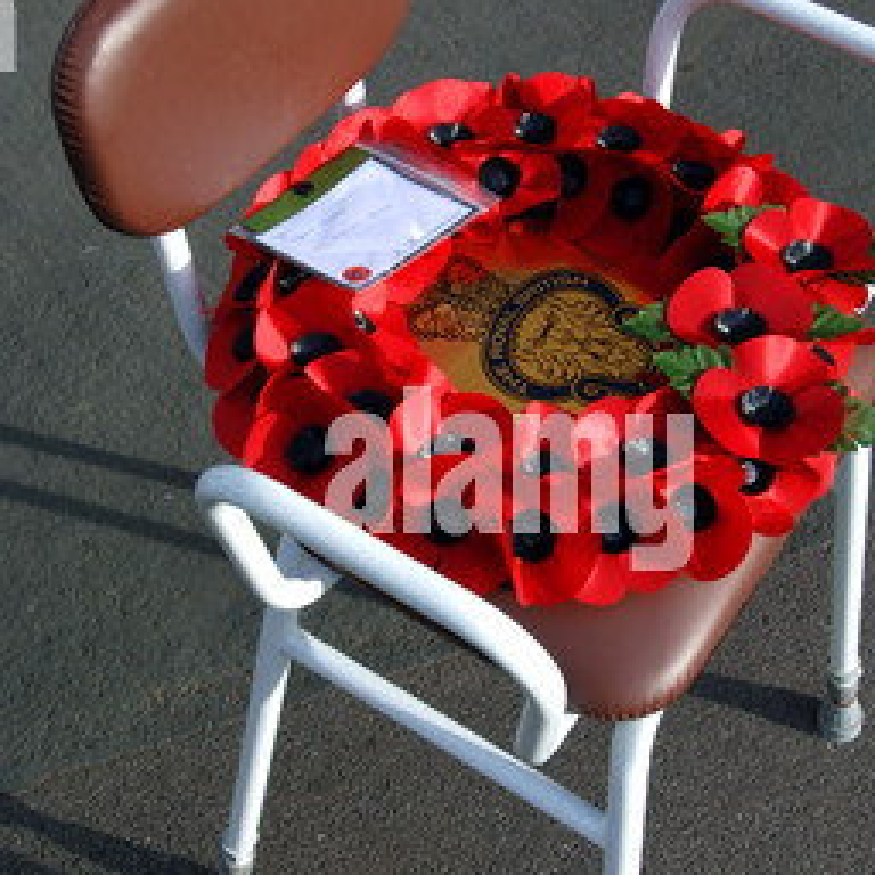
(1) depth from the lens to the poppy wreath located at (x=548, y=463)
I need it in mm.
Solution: About 1598 mm.
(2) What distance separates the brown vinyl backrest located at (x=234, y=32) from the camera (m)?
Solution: About 1.659 m.
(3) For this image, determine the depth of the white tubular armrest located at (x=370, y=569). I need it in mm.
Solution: About 1462 mm.
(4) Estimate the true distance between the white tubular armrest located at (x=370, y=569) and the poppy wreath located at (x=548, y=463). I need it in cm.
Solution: About 18.2 cm.
